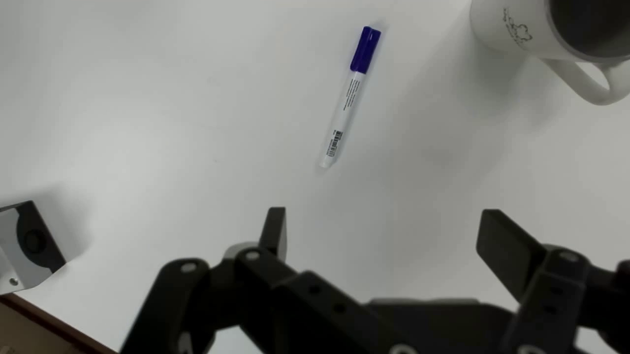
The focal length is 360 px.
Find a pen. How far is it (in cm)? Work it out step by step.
Pixel: (360, 65)
Opposite edges: (325, 167), (372, 28)
Size in the image = √((372 − 325)² + (167 − 28)²) = 147 px
Actual size ≈ 13.2 cm
Depth = focal length × actual size / size in the image = 360 × 13.2 / 147 = 32.3 cm
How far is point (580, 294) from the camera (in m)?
0.091
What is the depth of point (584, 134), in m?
0.349
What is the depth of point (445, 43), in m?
0.324
